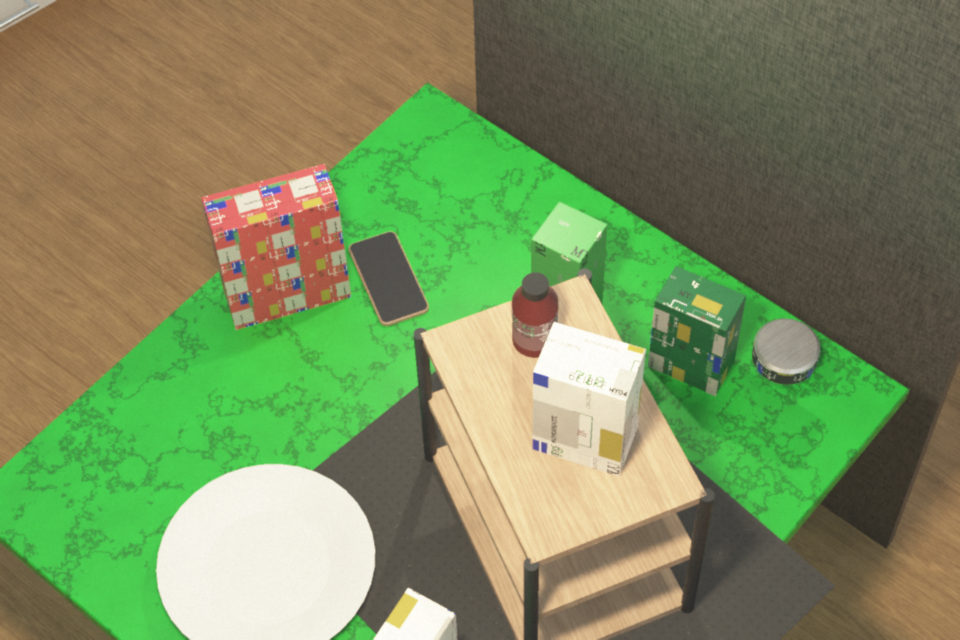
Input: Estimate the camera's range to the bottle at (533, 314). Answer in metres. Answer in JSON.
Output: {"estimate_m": 2.01}
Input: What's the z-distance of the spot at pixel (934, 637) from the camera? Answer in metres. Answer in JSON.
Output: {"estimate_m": 2.86}
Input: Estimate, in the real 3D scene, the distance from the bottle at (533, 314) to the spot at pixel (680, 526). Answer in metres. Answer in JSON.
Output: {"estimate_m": 0.31}
